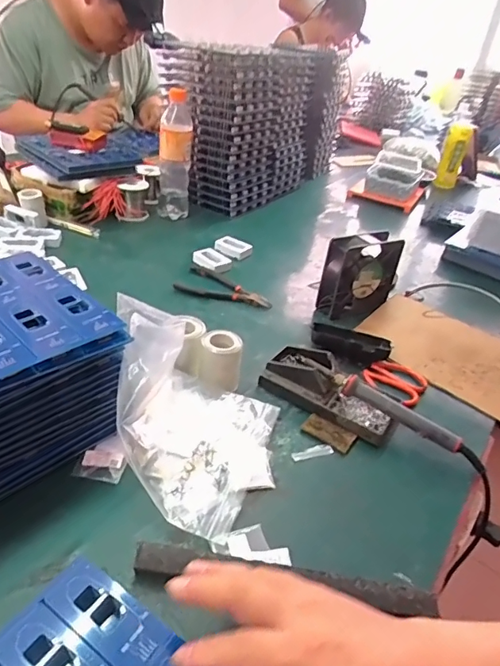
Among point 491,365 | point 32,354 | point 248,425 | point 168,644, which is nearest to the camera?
point 168,644

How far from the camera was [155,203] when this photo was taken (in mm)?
999

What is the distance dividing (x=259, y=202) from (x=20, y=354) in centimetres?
82.5

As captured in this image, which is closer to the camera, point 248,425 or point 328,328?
point 248,425

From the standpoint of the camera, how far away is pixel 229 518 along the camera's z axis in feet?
1.406

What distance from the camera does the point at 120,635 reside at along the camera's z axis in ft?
1.102

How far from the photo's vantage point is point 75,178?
859 millimetres

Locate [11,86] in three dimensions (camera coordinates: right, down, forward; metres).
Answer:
(-0.623, -0.646, 1.263)

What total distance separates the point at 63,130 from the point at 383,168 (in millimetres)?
758

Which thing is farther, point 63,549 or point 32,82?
point 32,82

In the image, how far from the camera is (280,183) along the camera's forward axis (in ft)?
3.847

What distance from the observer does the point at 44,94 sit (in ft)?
4.331

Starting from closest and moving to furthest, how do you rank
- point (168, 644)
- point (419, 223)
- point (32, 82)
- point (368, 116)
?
point (168, 644), point (419, 223), point (32, 82), point (368, 116)

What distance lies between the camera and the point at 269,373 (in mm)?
588

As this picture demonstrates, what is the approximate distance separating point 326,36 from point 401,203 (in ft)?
4.791

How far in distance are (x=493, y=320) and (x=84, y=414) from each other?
0.677 metres

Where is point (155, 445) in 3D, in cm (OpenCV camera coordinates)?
(-9.3, 11.1, 47.7)

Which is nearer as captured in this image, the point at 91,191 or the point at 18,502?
the point at 18,502

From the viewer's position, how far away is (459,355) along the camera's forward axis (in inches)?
25.89

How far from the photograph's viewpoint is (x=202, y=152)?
1008 mm

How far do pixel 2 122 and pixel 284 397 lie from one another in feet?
3.801

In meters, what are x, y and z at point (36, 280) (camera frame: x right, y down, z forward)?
(-0.212, -0.052, 0.481)

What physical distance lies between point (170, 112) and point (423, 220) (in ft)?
2.081
